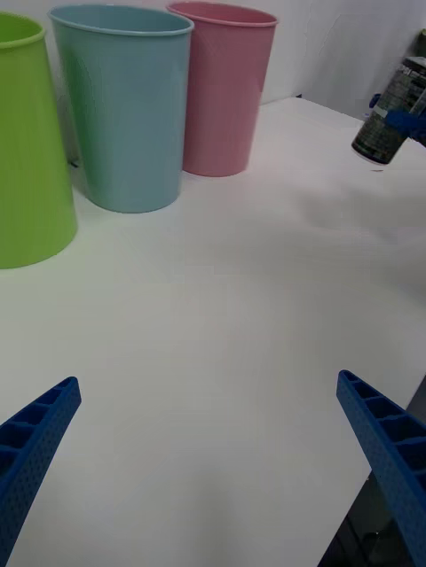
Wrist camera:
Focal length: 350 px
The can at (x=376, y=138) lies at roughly 43.5 centimetres from the camera.
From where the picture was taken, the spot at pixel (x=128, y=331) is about 35.4 centimetres away.
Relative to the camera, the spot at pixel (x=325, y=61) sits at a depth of 99.1 centimetres.
